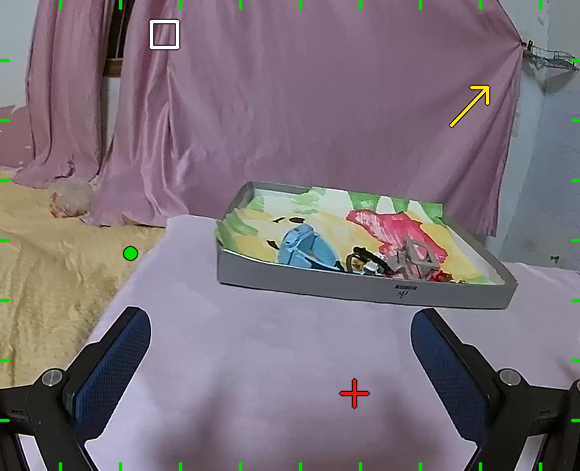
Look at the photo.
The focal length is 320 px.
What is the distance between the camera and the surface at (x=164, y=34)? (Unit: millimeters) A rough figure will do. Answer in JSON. {"answer_mm": 878}
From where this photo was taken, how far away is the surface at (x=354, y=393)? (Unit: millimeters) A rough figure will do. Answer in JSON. {"answer_mm": 200}
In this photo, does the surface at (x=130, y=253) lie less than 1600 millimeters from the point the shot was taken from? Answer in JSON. {"answer": true}
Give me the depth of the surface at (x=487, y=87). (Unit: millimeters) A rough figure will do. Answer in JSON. {"answer_mm": 977}
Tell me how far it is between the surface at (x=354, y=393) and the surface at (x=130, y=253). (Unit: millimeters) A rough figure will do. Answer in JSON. {"answer_mm": 696}
